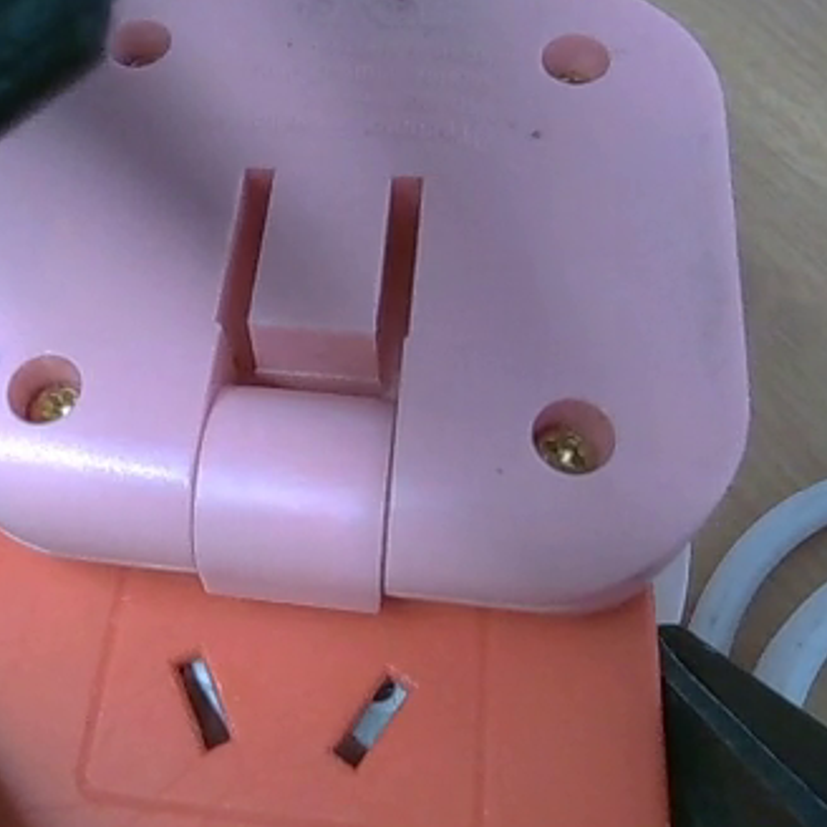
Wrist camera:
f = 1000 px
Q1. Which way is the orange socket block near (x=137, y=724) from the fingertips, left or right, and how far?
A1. Left: 1.2 cm

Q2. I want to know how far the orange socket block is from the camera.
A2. Approximately 7.7 cm

